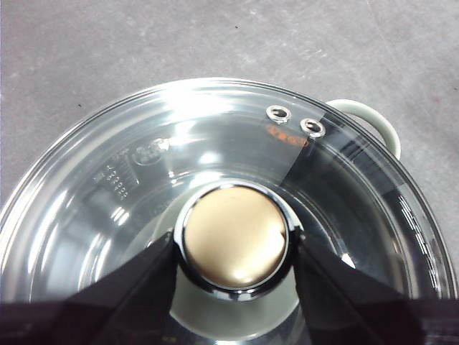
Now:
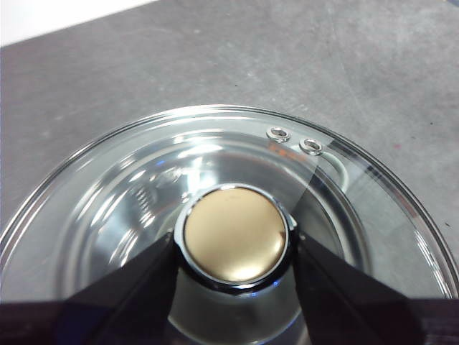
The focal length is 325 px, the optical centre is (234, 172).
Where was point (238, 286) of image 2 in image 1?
moved
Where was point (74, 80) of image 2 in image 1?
[32, 26]
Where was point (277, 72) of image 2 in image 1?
[287, 9]
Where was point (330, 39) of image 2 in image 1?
out of view
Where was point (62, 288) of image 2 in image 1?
out of view
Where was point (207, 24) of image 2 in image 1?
out of view
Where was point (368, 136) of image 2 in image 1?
[402, 88]
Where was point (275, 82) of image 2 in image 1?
[285, 21]
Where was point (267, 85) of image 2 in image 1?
[275, 25]
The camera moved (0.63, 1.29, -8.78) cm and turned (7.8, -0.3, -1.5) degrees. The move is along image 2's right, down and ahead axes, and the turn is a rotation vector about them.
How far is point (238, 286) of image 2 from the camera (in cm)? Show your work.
In image 1: it moved, so can't triangulate
Depth by eye: about 10.3 cm
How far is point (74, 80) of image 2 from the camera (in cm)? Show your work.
In image 1: (32, 26)
Lens distortion: small
With the camera's turn undone = (32, 26) rotated by (-7.8, 0.3, 1.5) degrees = (47, 72)
Shift in x = 47 - 74 = -27 px
Pixels from centre = 47 - 234 = -187 px
Depth = (focal length * move right - pixels from centre * move ahead) / shift = (325 * 0.63 - (-187) * (-8.78)) / (-27) = (204.75 - 1641.86) / (-27) = -1437.11 / (-27) = 53.2 cm
